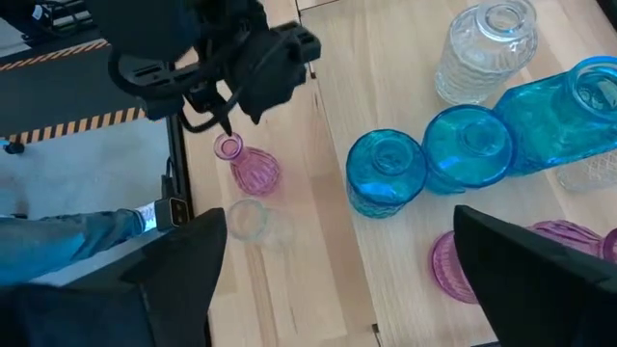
Sweeping upward from the bottom border of the picture, would the small teal-blue bottle vase at <555, 111> be reached before the ribbed pink vase at <255, 169>?
Answer:
no
Suppose the robot spins its wrist half a turn around the camera's viewing axis. Would the small teal-blue bottle vase at <555, 111> then appear right or left of the ribbed pink vase at <255, 169>?
Answer:
left
From the camera's view, to which side is the gripper displaced from the ribbed pink vase at <255, 169>, right or left?
Answer:
right
For someone behind the camera facing the same way, is the small teal-blue bottle vase at <555, 111> on their right-hand side?
Answer:
yes
A list sorted from nearest to farthest from the camera puts the small teal-blue bottle vase at <555, 111> before the ribbed pink vase at <255, 169>. Is that order wrong or correct?
Answer:
correct
